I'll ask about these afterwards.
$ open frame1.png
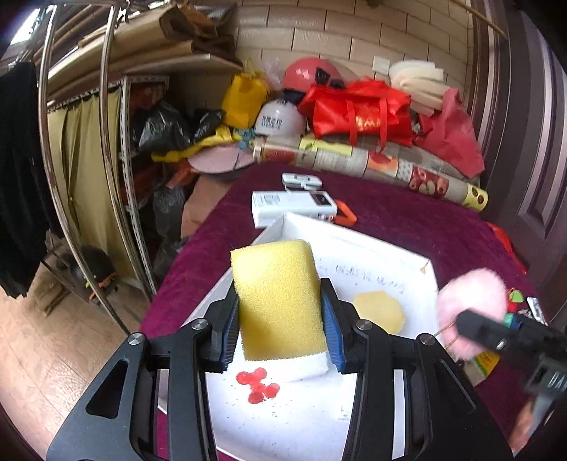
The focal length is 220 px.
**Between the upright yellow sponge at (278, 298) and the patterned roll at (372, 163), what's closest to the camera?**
the upright yellow sponge

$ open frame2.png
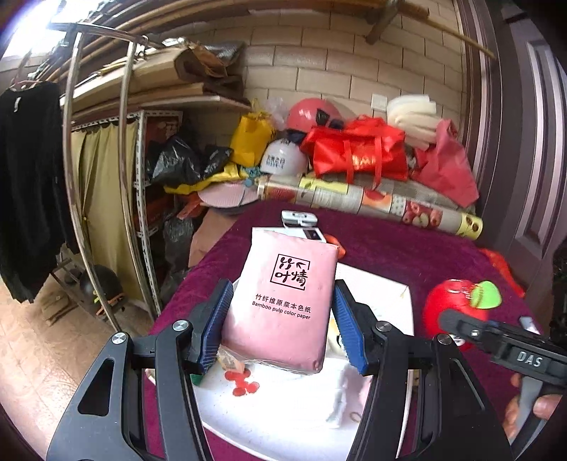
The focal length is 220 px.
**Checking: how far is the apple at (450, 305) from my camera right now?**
12.9 centimeters

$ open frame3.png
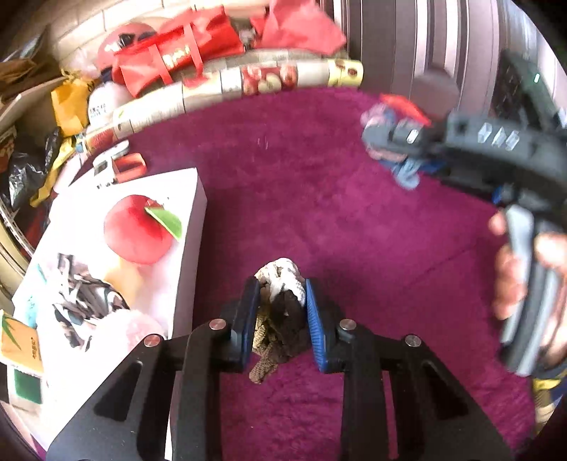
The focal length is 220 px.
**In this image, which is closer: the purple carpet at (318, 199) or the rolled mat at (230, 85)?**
the purple carpet

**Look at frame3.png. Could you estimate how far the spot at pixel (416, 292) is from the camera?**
14.8 centimeters

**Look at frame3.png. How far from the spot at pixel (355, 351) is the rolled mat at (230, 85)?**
61.5 centimeters

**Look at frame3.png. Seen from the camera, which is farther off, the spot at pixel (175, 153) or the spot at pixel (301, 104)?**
the spot at pixel (301, 104)

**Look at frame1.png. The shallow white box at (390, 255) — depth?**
29.8 centimeters

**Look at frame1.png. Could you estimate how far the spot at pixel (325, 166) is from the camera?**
63.1 centimeters

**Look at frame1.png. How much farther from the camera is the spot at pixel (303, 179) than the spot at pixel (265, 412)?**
38.7 centimeters

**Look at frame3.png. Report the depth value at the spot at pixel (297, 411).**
10.1 centimeters

